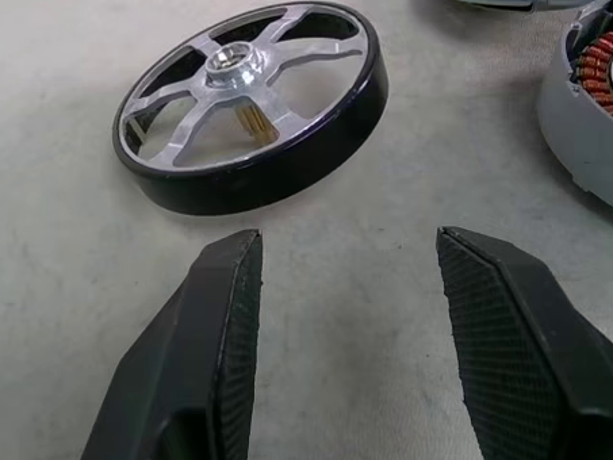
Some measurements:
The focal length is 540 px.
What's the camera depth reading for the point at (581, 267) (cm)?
13.7 cm
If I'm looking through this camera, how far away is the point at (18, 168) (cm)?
17.5 cm
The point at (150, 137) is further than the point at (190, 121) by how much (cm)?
2.8 cm
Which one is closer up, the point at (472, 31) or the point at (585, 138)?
the point at (585, 138)
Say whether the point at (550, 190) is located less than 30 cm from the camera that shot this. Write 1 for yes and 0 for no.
1
